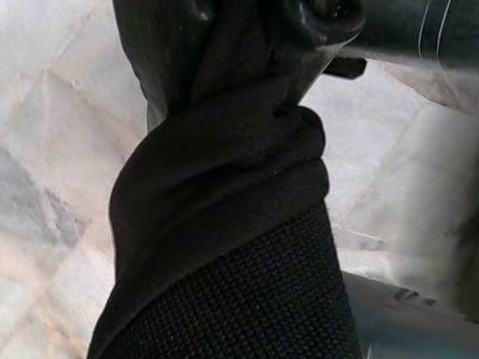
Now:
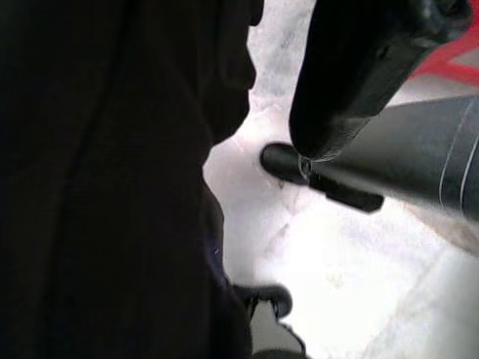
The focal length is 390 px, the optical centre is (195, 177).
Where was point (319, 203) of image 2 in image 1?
hidden
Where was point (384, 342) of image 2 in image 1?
[371, 196]
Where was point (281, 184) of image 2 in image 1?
hidden
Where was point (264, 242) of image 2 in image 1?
hidden
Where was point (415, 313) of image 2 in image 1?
[397, 168]
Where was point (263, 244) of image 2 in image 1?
hidden
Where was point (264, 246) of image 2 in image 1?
hidden
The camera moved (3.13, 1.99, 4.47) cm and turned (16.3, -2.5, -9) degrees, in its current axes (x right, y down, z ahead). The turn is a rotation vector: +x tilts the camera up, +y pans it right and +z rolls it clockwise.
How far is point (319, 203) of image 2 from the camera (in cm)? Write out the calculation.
In image 1: hidden, so can't triangulate
Estimated depth ~ 69.3 cm
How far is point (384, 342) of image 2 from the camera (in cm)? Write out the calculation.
In image 1: (371, 196)
Lens distortion: small
With the camera's turn undone = (371, 196) rotated by (-16.3, 2.5, 9) degrees = (390, 345)
Parallax in x = 390 - 384 = 6 px, too small to triangulate
Estimated depth ~ 69.2 cm
